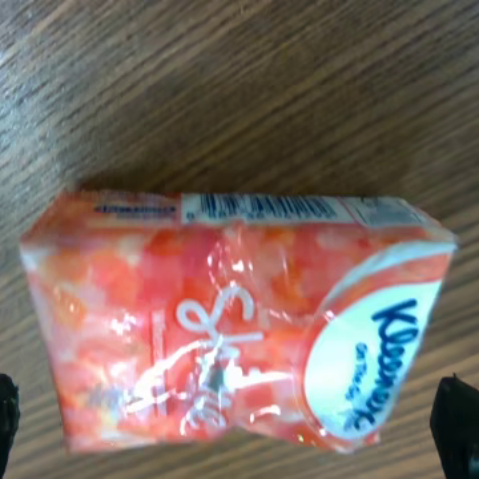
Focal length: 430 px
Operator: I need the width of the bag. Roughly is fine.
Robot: Approx. 5 centimeters
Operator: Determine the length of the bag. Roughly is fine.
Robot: Approx. 7 centimeters
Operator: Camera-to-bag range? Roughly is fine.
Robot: Approx. 7 centimeters
